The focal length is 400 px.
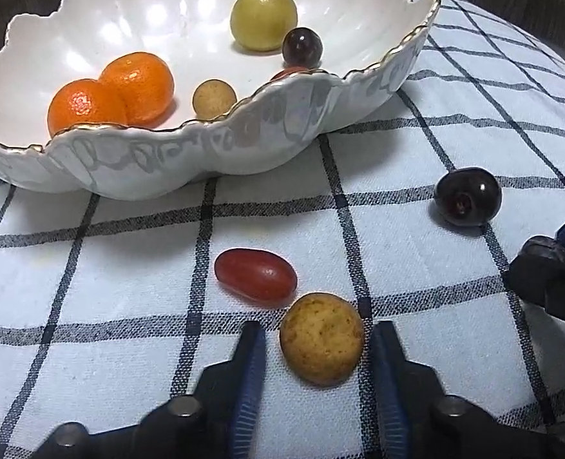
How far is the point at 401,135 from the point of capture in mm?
197

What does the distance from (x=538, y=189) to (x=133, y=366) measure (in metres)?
0.191

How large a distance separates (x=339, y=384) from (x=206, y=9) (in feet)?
0.971

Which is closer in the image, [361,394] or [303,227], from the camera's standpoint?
[361,394]

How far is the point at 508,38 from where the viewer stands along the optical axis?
0.917ft

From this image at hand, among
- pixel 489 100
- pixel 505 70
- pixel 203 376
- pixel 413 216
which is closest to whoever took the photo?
pixel 203 376

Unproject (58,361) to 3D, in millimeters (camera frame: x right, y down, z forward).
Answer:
(-84, 48, 125)

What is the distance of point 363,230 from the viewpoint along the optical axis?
15.7cm

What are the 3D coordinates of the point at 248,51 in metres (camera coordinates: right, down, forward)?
(-0.025, -0.124, 0.258)

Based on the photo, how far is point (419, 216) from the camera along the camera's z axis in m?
0.160

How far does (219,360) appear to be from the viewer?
0.410 feet

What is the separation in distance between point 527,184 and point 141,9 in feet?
1.003

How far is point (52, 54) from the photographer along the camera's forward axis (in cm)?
23.4

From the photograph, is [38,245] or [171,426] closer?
[171,426]

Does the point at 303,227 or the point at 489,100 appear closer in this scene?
the point at 303,227

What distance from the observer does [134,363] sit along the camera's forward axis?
125 millimetres

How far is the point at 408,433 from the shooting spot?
7.0 centimetres

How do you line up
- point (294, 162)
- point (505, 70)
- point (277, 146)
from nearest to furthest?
point (277, 146)
point (294, 162)
point (505, 70)

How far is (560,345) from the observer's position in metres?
0.113

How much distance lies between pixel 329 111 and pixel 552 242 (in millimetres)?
101

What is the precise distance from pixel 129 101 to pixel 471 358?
0.190 m

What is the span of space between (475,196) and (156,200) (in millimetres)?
138

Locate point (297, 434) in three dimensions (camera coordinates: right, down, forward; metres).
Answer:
(0.004, 0.061, 0.107)
